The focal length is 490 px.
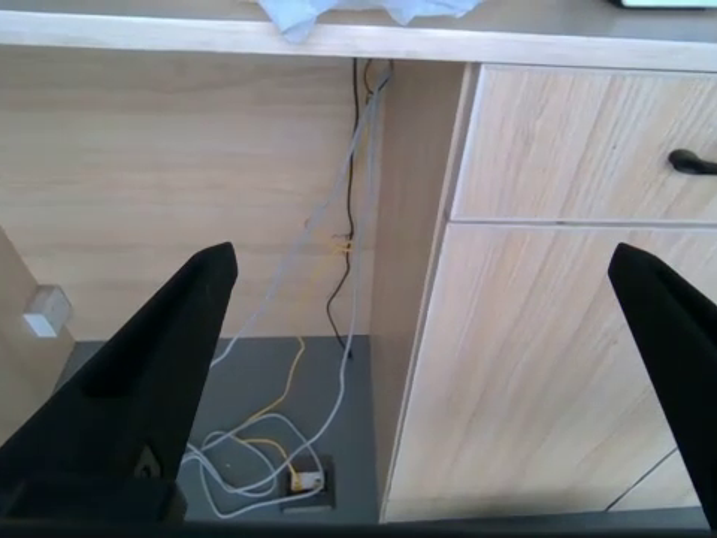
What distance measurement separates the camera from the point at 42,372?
3.638ft

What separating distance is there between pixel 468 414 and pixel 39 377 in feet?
3.100

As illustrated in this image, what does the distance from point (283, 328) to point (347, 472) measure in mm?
378

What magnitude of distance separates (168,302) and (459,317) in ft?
1.305

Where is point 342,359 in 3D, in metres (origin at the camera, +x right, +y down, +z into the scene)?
(-0.034, 0.220, 1.205)

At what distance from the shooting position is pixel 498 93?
31.5cm

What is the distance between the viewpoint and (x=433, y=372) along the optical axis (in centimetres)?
54.3

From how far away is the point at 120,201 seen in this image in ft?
3.160

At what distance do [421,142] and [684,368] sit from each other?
38.4cm

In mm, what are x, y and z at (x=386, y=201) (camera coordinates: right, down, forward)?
(44, -101, 758)

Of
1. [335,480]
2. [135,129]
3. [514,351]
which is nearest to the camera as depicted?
[514,351]

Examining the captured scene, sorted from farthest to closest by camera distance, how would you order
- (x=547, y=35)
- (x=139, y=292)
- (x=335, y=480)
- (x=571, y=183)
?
(x=139, y=292), (x=335, y=480), (x=571, y=183), (x=547, y=35)

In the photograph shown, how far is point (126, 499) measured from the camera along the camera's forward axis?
0.227 feet

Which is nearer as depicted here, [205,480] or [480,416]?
[480,416]

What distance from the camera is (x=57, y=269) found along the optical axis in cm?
108.1

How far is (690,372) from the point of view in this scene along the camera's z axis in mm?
94

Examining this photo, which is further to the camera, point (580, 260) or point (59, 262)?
point (59, 262)

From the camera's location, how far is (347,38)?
289 mm

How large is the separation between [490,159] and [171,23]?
21.4cm

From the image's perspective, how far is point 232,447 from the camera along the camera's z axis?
1.079m

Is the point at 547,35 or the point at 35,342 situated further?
the point at 35,342

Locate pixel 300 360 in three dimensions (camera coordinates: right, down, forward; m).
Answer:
(-0.134, 0.222, 1.205)

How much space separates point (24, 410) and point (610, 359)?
110.9cm
